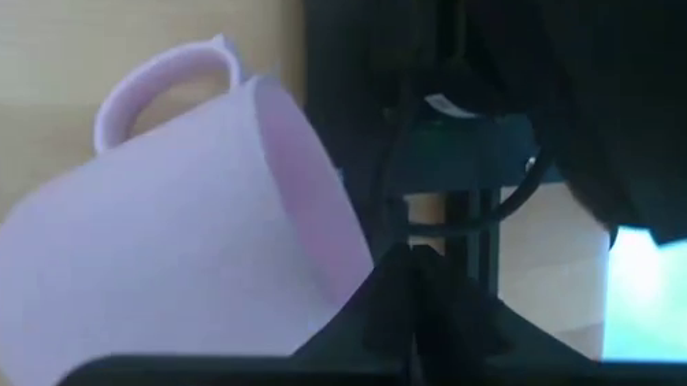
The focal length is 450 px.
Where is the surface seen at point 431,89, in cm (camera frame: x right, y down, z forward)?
(3.0, -3.5, 14.9)

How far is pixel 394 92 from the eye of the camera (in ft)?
0.555

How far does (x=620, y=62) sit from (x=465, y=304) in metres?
0.044

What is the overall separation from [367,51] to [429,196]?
0.251 feet

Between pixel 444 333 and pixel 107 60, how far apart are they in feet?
0.526

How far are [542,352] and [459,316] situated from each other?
0.014 m

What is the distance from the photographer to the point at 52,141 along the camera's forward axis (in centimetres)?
16.8

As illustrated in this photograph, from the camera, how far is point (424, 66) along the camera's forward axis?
0.443 feet

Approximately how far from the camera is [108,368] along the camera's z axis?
0.114 feet

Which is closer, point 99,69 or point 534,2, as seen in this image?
point 534,2

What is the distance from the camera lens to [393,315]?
0.222ft

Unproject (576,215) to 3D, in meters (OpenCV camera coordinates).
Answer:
(0.139, 0.013, 0.254)

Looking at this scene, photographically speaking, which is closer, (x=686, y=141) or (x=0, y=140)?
(x=686, y=141)

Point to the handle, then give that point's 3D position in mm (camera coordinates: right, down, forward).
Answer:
[162,86], at (-71, -42, 178)

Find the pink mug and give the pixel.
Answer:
(156, 240)

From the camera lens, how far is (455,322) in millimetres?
67

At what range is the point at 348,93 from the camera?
18.4cm

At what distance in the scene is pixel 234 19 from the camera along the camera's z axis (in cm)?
18.4

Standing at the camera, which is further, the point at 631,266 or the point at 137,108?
the point at 631,266
